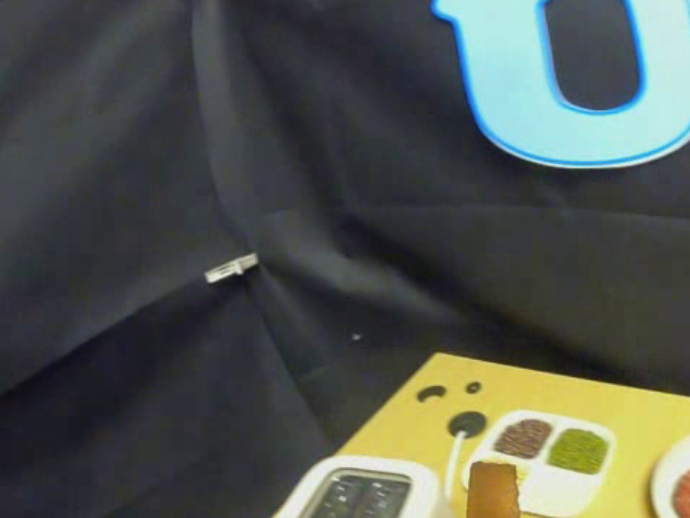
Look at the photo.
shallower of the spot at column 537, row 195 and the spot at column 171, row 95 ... The spot at column 537, row 195.
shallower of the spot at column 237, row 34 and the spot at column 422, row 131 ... The spot at column 422, row 131.
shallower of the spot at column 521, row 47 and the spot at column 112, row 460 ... The spot at column 521, row 47.
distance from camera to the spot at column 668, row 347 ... 51.4 cm.
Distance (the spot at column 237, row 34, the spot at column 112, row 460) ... 89.0 cm.
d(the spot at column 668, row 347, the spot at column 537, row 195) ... 29.8 cm.
